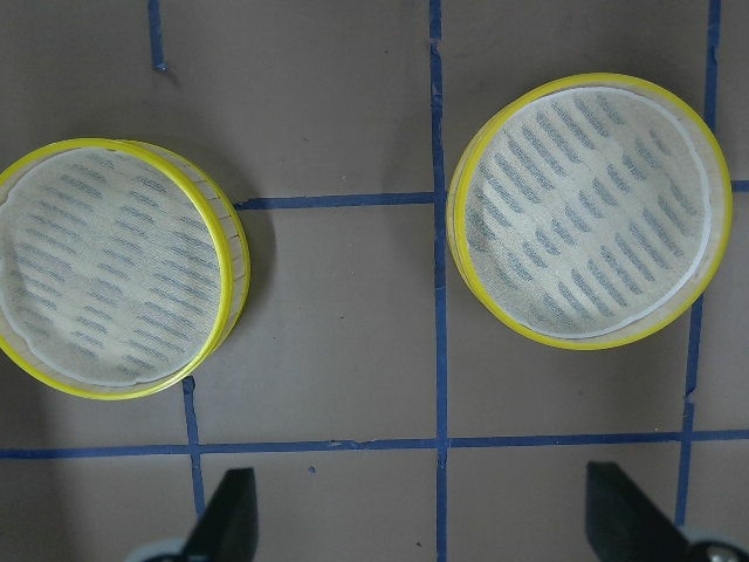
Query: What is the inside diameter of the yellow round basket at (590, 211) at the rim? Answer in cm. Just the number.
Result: 21.3
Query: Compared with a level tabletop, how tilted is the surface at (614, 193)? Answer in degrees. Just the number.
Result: 1
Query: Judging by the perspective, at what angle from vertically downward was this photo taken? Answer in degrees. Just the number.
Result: 10
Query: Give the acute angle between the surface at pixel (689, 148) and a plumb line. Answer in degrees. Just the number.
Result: 19
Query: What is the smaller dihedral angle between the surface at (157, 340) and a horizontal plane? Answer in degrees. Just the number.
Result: 3
